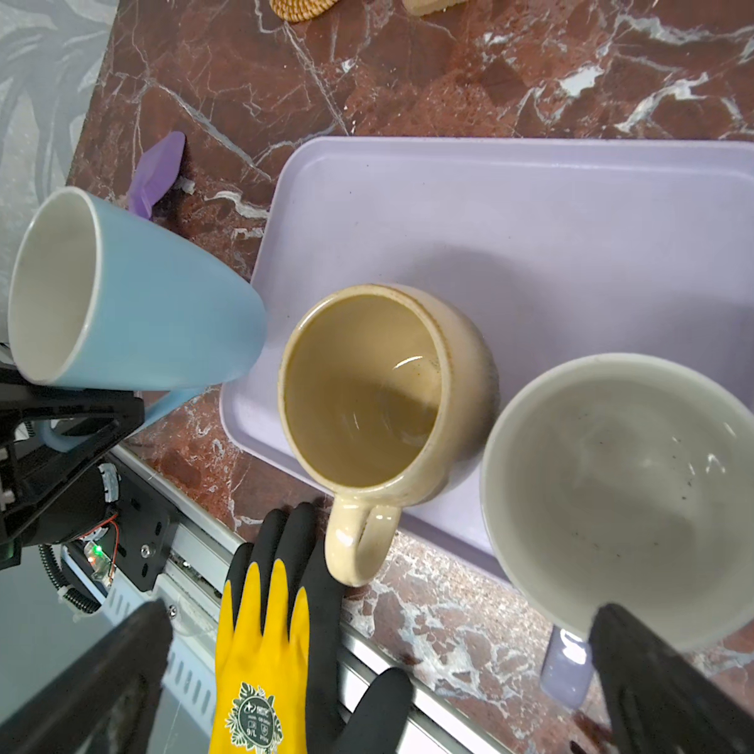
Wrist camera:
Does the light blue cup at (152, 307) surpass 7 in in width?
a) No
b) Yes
a)
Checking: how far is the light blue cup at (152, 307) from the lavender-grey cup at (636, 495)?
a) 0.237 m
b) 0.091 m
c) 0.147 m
a)
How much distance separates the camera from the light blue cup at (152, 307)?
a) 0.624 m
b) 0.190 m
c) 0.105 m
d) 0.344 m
b)
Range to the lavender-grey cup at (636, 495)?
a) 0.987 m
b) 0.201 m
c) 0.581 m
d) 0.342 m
b)
